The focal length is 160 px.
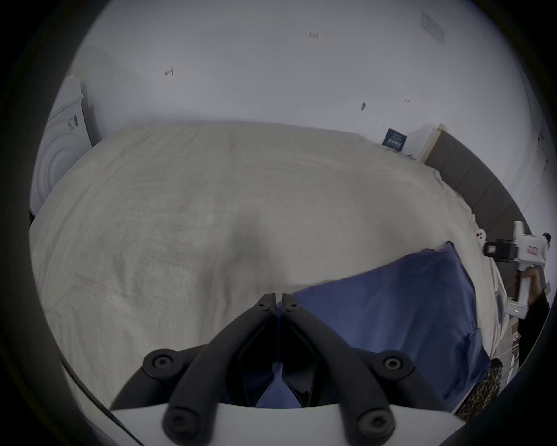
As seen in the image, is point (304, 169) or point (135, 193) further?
point (304, 169)

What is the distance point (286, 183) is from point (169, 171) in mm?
269

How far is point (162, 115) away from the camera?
58.7 cm

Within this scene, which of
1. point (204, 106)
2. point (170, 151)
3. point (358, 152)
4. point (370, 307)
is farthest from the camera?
point (204, 106)

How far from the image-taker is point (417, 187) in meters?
0.472

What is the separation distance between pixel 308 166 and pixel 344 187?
0.350ft

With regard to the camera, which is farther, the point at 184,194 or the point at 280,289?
the point at 184,194

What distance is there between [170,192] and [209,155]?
0.156 meters

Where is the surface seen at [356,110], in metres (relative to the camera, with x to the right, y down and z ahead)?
(0.399, -0.584, 0.662)

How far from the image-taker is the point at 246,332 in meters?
0.066

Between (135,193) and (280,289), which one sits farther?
(135,193)

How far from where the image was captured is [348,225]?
28.9cm

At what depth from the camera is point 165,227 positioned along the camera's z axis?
0.221 metres

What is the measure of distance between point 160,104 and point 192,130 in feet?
1.240

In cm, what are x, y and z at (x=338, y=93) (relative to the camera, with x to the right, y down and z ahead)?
(28.7, -62.8, 59.8)

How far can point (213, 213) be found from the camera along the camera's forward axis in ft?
0.835

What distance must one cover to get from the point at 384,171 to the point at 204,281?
61.2cm

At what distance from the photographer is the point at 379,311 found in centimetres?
17.3

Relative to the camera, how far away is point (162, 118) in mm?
599

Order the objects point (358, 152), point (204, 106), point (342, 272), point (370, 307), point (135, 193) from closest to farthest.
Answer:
point (370, 307) < point (342, 272) < point (135, 193) < point (358, 152) < point (204, 106)

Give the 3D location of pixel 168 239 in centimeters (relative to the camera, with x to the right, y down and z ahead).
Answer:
(-16.6, 2.4, 21.0)

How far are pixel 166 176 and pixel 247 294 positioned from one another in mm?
303

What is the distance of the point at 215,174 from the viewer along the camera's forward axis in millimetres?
321
